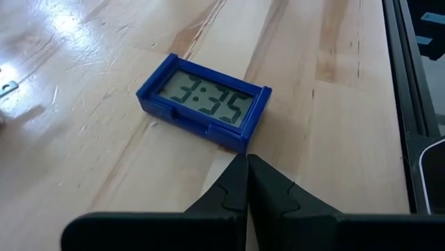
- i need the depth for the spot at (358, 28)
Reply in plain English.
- It's roughly 0.167 m from the lens.
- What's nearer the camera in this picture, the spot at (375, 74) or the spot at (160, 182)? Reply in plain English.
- Closer: the spot at (160, 182)
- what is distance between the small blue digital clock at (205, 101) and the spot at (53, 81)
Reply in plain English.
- I get 0.088 m.
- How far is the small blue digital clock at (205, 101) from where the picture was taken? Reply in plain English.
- I'd say 0.104 m.
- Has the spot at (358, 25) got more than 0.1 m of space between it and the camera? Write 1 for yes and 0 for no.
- 1
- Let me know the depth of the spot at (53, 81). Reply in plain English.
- Estimated at 0.122 m.
